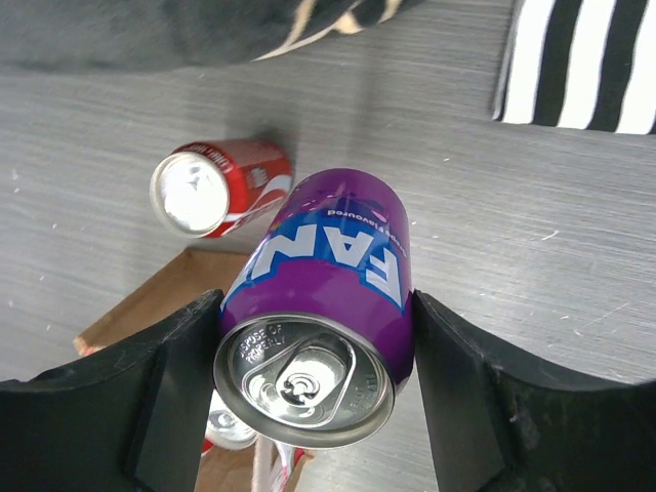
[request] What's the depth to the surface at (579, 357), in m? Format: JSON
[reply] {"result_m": 0.340}
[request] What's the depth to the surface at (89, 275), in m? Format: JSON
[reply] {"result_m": 0.444}
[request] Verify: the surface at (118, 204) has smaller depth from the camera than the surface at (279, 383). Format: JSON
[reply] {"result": false}
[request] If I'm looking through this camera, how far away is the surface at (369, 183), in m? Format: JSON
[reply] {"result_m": 0.180}
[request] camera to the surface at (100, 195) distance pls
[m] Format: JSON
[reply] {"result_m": 0.409}
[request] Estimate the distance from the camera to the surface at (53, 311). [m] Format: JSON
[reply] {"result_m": 0.474}
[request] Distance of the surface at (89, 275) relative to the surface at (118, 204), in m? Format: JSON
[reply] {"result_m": 0.098}
